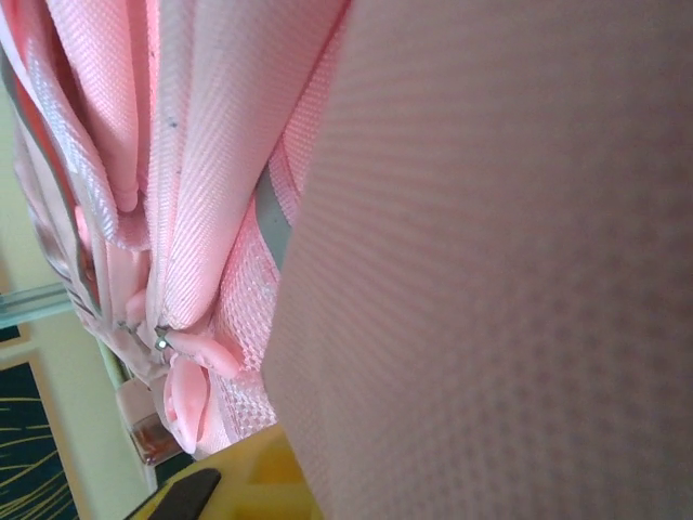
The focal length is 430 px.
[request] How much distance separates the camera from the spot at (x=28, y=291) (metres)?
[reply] 0.703
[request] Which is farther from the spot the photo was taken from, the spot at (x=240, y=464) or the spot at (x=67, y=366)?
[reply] spot at (x=67, y=366)
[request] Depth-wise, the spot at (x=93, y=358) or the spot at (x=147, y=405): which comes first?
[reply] spot at (x=147, y=405)
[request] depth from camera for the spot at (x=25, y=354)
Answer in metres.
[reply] 0.691
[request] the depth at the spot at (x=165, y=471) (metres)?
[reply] 0.322
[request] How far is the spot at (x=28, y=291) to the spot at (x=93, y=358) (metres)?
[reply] 0.151
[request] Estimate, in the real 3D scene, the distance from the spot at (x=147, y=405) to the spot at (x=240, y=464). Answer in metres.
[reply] 0.316
